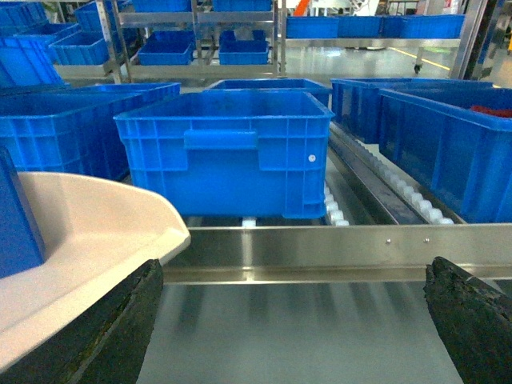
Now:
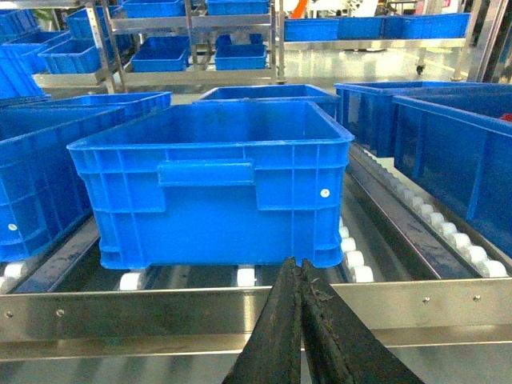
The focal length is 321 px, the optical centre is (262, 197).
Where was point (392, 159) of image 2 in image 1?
[377, 145]
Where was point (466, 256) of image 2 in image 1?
[425, 215]
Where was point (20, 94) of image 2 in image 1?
[44, 82]
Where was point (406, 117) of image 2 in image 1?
[388, 107]
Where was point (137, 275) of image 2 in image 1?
hidden
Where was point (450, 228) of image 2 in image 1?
[417, 197]
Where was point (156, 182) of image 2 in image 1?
[181, 147]
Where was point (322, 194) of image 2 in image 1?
[310, 159]
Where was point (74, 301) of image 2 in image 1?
hidden
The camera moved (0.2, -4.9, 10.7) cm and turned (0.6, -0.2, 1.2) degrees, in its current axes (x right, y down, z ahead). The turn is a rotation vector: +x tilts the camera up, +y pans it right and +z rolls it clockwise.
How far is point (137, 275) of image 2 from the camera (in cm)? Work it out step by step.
Same point in image 1: hidden, so can't triangulate
Depth ≈ 40.6 cm
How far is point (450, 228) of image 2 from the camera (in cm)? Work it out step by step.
Same point in image 1: (417, 197)
Lens distortion: small
Corrected for the turn = (417, 197) rotated by (-0.6, 0.2, -1.2) degrees = (418, 197)
Parallax in x = 418 - 450 = -32 px
Pixels from centre = 418 - 262 = 156 px
Depth = (focal length · move right - pixels from centre · move ahead) / parallax = (321 · 0.2 - 156 · 10.7) / (-32) = (64.2 - 1669.2) / (-32) = -1605 / (-32) = 50.2 cm
